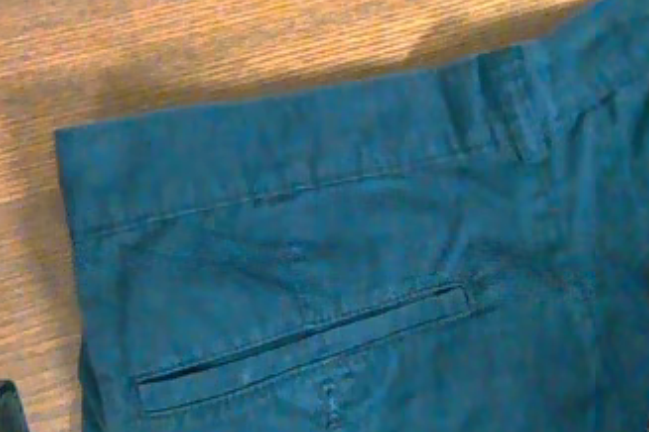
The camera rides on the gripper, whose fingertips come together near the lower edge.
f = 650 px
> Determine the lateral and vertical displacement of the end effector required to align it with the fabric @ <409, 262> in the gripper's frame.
29 mm to the right, 80 mm down
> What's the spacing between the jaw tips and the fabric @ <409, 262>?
about 187 mm
